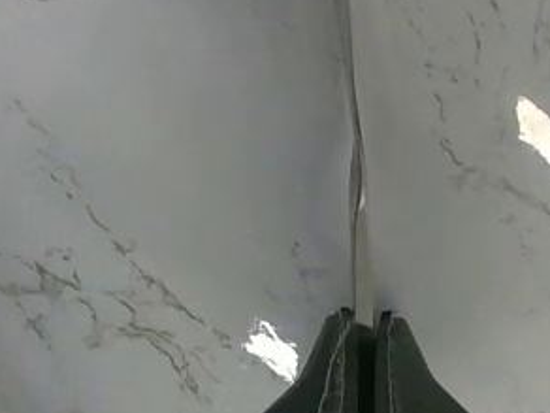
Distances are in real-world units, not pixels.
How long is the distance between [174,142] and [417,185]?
49 mm

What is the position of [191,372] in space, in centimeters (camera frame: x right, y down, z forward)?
(-1.8, 3.6, 16.1)

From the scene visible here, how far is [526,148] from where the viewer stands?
0.451ft

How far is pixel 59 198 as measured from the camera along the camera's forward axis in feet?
0.52

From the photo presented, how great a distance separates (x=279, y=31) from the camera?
143mm

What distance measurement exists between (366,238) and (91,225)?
0.06m

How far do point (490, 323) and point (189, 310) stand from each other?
6.3cm

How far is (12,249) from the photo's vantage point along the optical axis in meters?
0.16

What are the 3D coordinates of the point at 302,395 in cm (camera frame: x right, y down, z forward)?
(0.4, 2.6, 10.1)

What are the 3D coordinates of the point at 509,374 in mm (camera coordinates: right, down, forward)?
(49, 35, 147)

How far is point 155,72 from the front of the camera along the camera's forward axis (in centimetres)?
15.0

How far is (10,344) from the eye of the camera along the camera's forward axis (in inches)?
6.63

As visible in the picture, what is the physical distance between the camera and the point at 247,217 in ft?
0.50

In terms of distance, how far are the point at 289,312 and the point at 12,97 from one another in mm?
70

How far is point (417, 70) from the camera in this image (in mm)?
139

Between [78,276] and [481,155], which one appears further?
[78,276]

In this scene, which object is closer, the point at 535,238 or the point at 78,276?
the point at 535,238

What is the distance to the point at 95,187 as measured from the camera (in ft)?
0.52

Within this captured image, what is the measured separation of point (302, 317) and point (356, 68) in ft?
0.17

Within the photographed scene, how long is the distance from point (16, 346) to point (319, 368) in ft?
0.28
